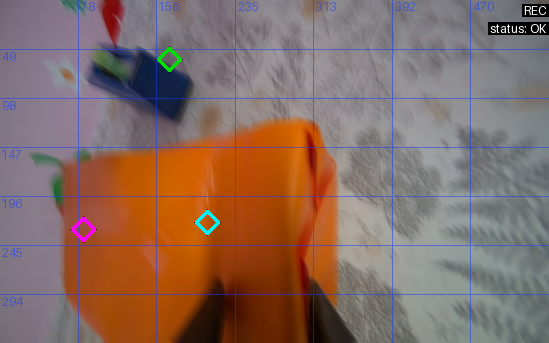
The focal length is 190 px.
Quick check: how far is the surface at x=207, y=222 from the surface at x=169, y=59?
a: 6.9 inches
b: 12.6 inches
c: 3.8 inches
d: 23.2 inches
b: 12.6 inches
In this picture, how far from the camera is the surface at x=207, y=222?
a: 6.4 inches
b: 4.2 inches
b: 4.2 inches
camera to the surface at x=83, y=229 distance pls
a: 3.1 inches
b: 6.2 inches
b: 6.2 inches
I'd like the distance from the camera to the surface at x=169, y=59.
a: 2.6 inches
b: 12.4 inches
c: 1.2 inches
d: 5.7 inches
b: 12.4 inches
